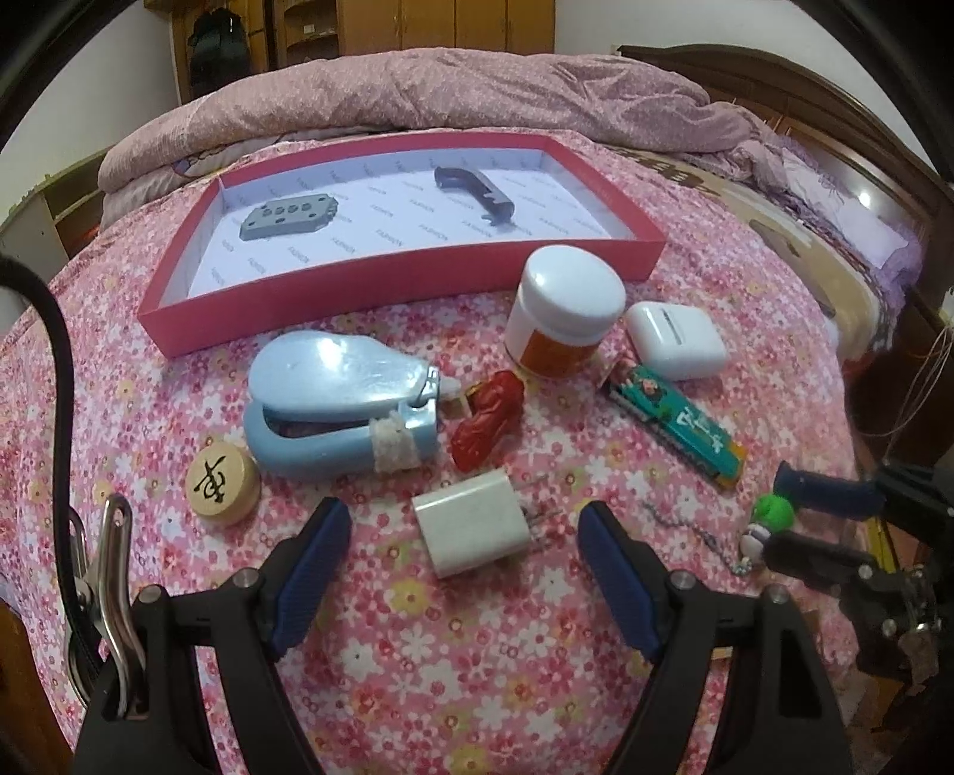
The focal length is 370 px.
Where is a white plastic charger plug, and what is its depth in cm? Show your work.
Location: (471, 531)
Opposite edges: (423, 540), (520, 506)
Apparent span = sqrt((520 - 423)**2 + (540 - 506)**2) = 103 px
Real span ~ 2.9 cm
Depth = focal length * real span / apparent span = 370 * 2.9 / 103 = 10.4 cm
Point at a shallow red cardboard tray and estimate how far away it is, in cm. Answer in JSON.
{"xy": [418, 281], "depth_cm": 15.4}
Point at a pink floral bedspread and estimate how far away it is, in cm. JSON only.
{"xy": [477, 686], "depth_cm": 8.9}
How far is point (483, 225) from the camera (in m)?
0.21
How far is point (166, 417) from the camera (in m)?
0.13
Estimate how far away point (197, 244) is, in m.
0.18
